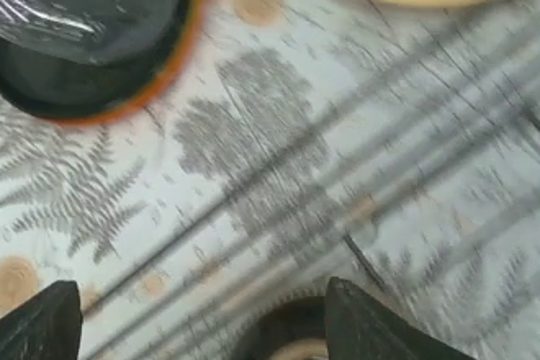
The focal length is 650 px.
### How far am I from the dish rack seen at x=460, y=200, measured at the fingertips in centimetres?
23.8cm

